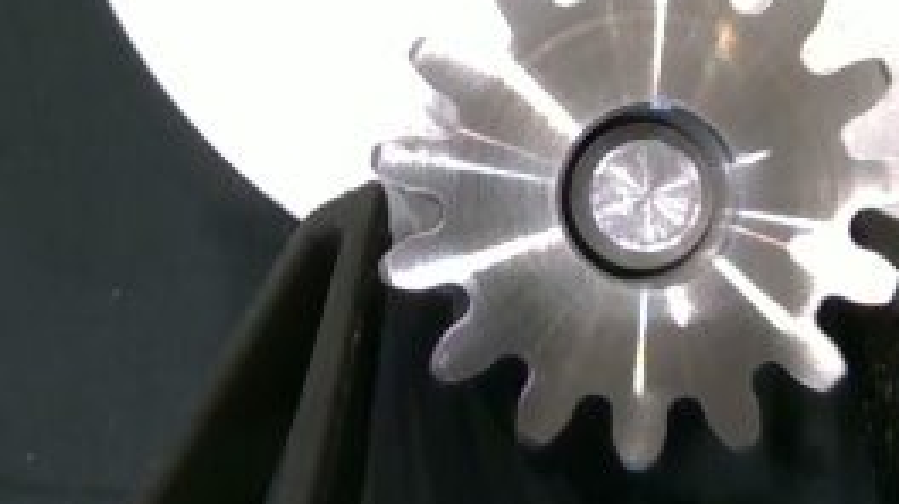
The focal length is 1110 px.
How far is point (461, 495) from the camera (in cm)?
14.3
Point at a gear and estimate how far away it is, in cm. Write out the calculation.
Pixel: (641, 178)
Edge pixels: (417, 52), (819, 303)
Apparent size = sqrt((819 - 417)^2 + (303 - 52)^2) = 474 px
Physical size: about 4.4 cm
Distance = focal length * physical size / apparent size = 1110 * 4.4 / 474 = 10.3 cm
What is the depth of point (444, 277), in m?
0.103
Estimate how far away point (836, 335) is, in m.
0.118
